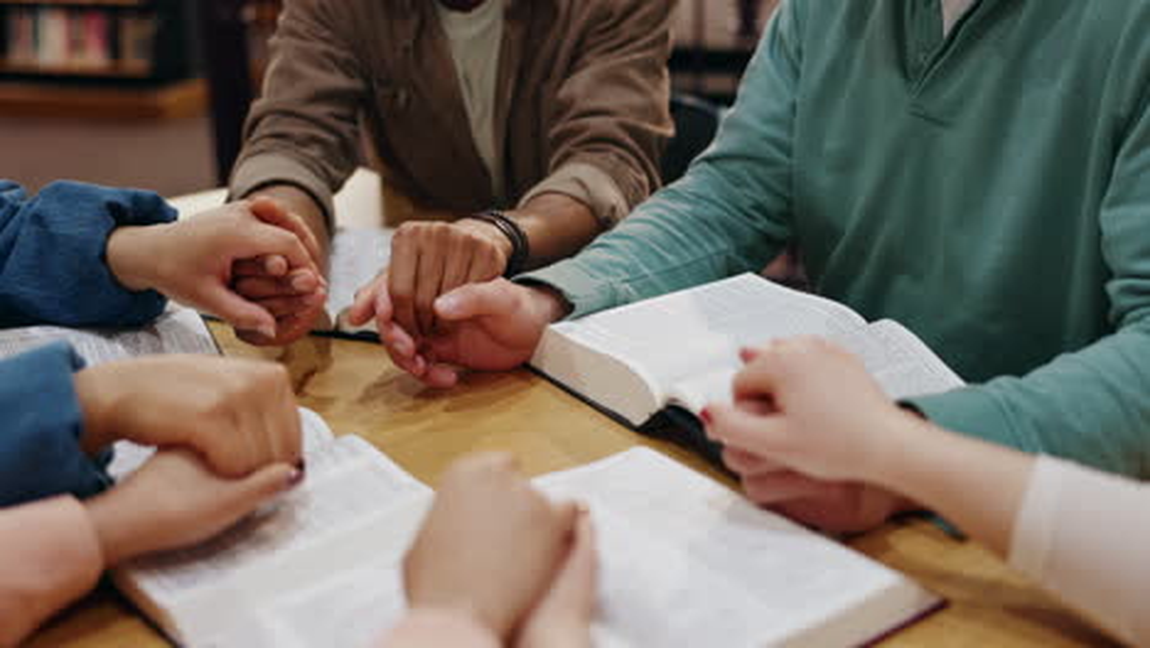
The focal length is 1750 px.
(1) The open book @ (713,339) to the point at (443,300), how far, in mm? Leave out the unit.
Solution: 199
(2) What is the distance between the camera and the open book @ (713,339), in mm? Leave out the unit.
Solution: 1210
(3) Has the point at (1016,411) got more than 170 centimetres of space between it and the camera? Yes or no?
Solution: No
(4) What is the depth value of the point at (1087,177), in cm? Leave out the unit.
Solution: 122.8
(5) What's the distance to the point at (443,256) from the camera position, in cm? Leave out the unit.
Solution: 130.0
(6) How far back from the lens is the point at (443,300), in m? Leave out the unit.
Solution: 1.259
